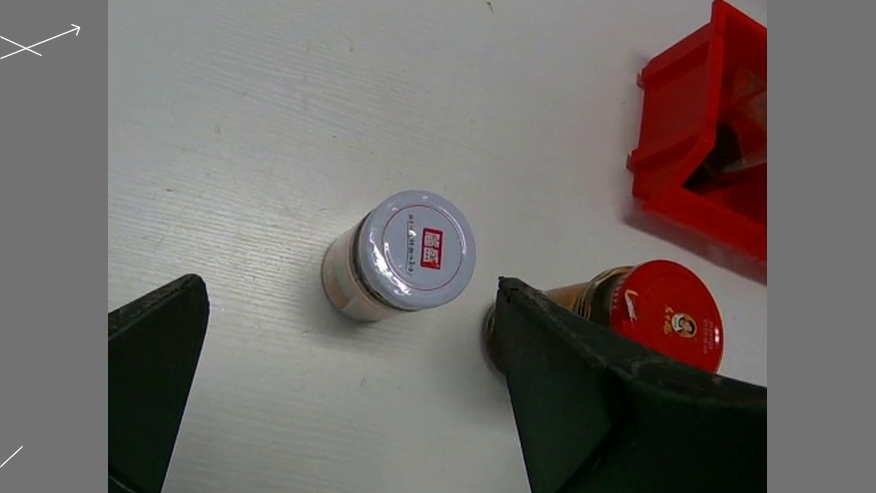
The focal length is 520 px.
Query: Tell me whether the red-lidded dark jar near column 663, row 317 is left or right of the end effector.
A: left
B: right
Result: B: right
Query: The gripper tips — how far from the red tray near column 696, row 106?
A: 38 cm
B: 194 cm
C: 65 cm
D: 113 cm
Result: A: 38 cm
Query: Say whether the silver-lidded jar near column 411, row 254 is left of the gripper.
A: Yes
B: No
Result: B: No
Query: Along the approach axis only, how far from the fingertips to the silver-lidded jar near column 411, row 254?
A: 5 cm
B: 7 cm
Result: B: 7 cm
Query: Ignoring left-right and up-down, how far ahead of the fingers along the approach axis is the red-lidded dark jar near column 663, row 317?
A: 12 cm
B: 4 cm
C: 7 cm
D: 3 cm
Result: B: 4 cm
